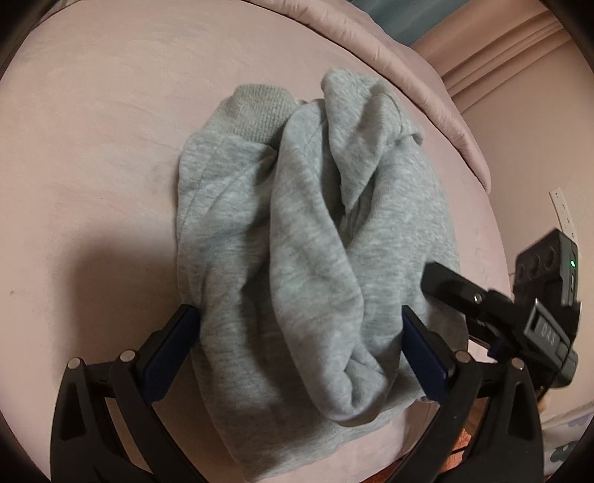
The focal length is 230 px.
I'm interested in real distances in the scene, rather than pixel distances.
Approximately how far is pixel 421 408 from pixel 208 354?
207 mm

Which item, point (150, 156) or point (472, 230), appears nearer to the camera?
point (150, 156)

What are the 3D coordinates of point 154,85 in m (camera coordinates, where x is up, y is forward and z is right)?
(0.128, 0.123, -0.115)

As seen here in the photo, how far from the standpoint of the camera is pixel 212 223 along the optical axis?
4.08 inches

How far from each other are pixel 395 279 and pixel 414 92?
0.65 m

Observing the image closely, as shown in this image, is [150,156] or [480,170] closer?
[150,156]

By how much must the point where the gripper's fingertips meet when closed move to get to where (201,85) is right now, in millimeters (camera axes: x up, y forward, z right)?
(169, 16, -81)

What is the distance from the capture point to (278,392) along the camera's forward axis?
0.09 m

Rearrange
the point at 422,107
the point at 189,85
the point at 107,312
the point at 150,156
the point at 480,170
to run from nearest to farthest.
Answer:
the point at 107,312 → the point at 150,156 → the point at 189,85 → the point at 422,107 → the point at 480,170

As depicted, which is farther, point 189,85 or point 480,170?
point 480,170

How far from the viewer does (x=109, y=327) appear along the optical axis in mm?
74

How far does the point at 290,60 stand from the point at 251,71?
96 mm

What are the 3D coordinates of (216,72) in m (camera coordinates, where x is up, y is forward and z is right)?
(0.163, 0.162, -0.077)

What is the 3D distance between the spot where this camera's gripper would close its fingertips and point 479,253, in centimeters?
48.5

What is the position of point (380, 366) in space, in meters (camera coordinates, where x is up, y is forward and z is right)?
(-0.054, 0.085, 0.036)

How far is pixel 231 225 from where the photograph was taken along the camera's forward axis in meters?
0.10

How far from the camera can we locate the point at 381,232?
0.10 metres

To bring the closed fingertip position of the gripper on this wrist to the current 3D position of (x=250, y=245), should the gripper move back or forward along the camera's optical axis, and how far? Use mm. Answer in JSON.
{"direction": "back", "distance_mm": 27}

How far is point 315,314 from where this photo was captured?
7.7 centimetres

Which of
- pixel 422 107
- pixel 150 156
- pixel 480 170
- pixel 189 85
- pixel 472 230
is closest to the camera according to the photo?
pixel 150 156

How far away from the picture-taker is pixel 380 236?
0.316 ft

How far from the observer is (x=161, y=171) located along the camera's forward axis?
0.365ft

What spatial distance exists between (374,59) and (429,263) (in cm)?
57.4

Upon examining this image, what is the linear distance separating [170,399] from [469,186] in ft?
2.72

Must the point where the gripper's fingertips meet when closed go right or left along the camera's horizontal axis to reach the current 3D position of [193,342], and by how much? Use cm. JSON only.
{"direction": "left", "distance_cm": 4.8}

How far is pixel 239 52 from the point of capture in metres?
0.19

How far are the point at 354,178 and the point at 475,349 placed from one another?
1.180 feet
